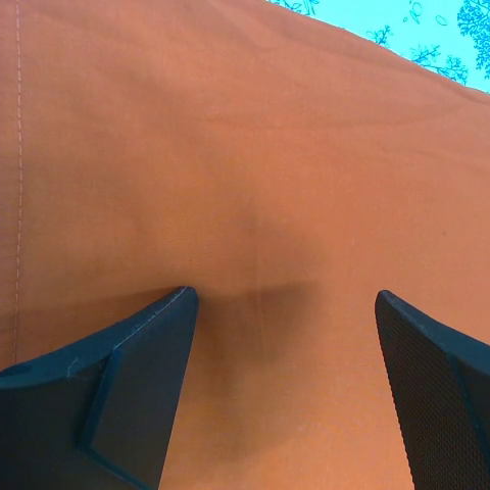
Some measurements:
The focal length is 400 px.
Straight-line range from the fingertips to the orange cloth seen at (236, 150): 59 mm.
